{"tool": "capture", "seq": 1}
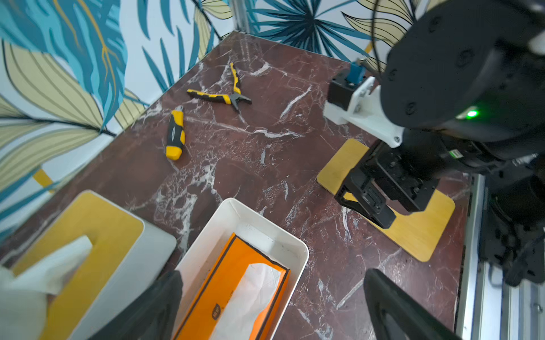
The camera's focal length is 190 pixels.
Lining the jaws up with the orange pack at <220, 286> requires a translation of 6 centimeters to the left and 13 centimeters down.
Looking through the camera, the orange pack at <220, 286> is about 23 centimeters away.
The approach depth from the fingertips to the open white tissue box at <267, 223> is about 14 centimeters.
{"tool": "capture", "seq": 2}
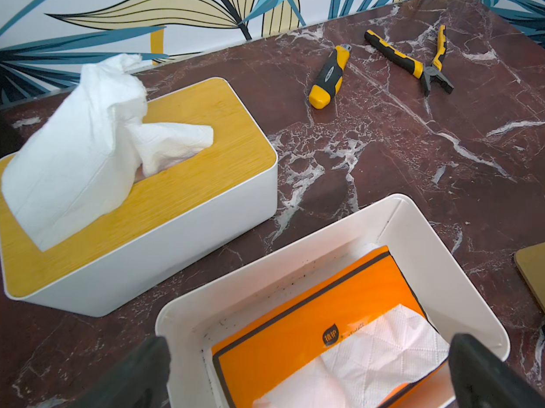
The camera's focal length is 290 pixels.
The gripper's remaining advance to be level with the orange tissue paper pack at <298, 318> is 8 centimeters.
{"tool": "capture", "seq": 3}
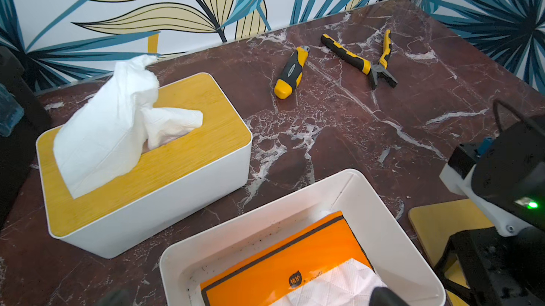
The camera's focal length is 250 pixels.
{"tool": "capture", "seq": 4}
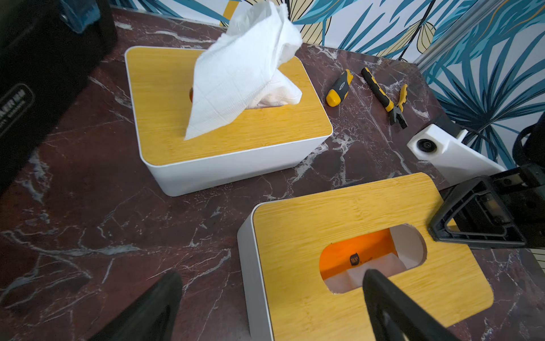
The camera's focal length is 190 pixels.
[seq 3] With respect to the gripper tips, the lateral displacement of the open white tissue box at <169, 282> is 7 centimeters to the left.
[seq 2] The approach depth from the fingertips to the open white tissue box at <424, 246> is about 14 centimeters.
